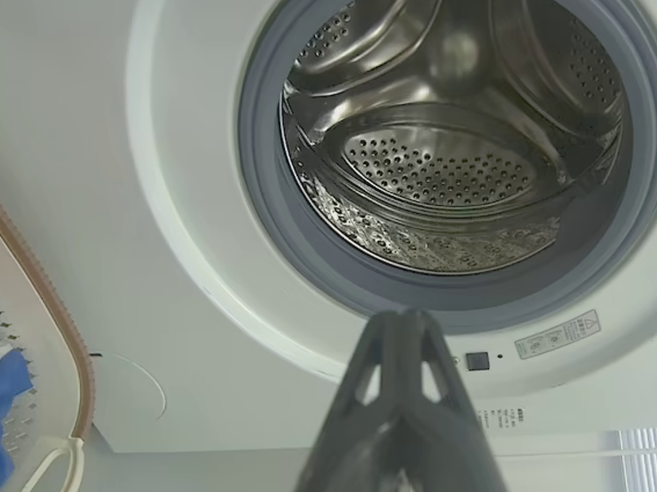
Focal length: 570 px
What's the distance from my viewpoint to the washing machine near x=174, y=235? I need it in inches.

20.7 in

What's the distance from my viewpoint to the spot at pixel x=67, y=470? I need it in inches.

20.1 in

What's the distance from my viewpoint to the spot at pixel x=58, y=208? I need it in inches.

21.0 in

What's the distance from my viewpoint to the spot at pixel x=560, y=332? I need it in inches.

20.1 in

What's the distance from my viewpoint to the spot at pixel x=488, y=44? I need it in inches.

29.1 in

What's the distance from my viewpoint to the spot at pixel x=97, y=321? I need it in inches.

23.5 in

